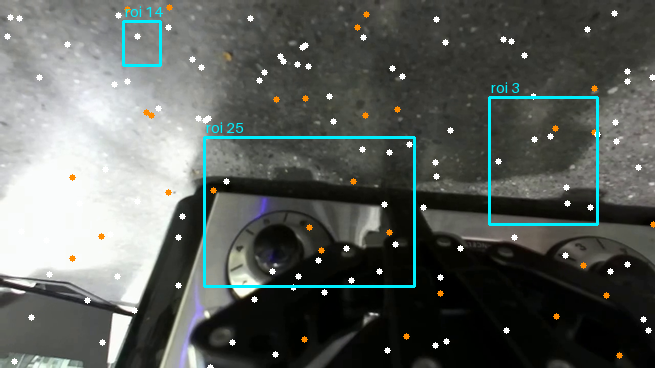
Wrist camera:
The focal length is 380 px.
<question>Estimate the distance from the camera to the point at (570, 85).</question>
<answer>about 135 millimetres</answer>
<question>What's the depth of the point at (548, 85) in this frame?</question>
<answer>about 136 millimetres</answer>
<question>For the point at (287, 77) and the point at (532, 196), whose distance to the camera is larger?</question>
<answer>the point at (532, 196)</answer>
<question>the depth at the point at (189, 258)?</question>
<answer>about 179 millimetres</answer>
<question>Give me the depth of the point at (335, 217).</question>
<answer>about 189 millimetres</answer>
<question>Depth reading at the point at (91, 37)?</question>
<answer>about 137 millimetres</answer>
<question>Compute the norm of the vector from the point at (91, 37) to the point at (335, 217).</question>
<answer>about 125 millimetres</answer>
